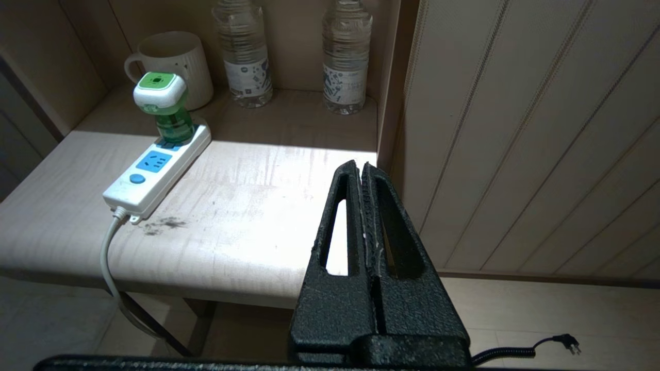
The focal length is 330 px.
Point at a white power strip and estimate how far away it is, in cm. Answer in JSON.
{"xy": [138, 189], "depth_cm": 39.9}
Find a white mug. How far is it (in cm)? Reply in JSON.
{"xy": [166, 45], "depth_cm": 50.8}
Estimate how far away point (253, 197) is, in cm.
43.2
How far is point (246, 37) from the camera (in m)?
0.445
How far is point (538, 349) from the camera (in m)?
1.015
